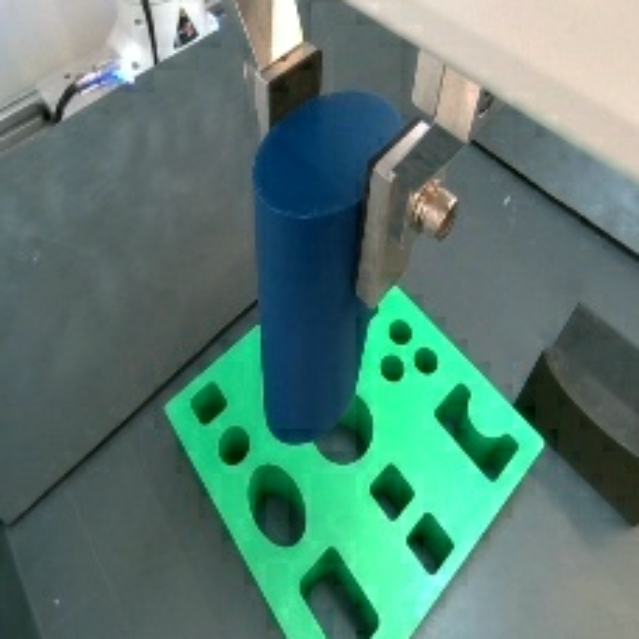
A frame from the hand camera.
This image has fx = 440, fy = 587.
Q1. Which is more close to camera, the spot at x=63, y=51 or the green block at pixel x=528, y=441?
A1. Of the green block at pixel x=528, y=441 and the spot at x=63, y=51, the one nearer the lens is the green block at pixel x=528, y=441.

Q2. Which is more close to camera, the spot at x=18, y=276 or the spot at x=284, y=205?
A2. Of the spot at x=284, y=205 and the spot at x=18, y=276, the one nearer the lens is the spot at x=284, y=205.

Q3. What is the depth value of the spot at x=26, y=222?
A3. The camera's distance to the spot at x=26, y=222 comes out to 13.3 in.

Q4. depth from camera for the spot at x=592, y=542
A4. The spot at x=592, y=542 sits 14.7 in from the camera.

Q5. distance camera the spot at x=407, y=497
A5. Looking through the camera, the spot at x=407, y=497 is about 14.1 in away.

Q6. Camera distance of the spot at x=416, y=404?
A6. The spot at x=416, y=404 has a depth from the camera of 14.9 in.

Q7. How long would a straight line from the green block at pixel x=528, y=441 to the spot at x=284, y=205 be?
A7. The actual distance between the green block at pixel x=528, y=441 and the spot at x=284, y=205 is close to 12.6 in.

